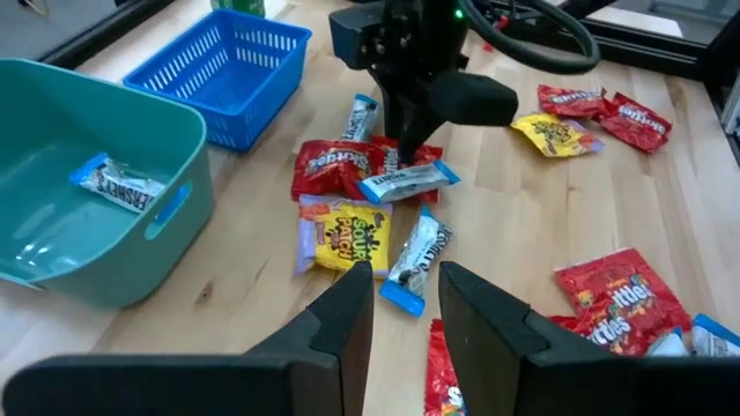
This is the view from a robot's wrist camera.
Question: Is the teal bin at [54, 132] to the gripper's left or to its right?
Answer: left

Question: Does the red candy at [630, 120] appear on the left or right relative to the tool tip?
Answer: right

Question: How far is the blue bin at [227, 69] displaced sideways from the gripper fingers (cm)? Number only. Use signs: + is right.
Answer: -17.6

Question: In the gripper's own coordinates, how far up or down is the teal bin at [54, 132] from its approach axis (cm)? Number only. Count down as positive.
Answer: -1.0

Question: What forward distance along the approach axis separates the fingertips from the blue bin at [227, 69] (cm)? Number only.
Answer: 35.1

